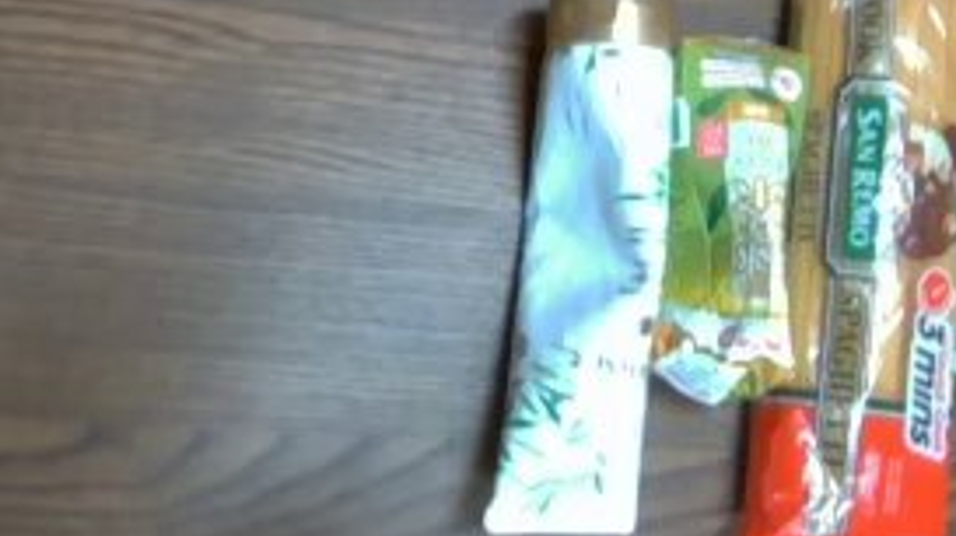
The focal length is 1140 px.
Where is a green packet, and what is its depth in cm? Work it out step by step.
Pixel: (723, 352)
Edges: (720, 401), (739, 41)
Apparent size = sqrt((739 - 720)^2 + (401 - 41)^2) = 361 px
Real size: about 13.9 cm
Depth = focal length * real size / apparent size = 1140 * 13.9 / 361 = 43.9 cm
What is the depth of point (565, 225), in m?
0.429
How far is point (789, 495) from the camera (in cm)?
43.9
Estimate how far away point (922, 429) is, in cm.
44.5
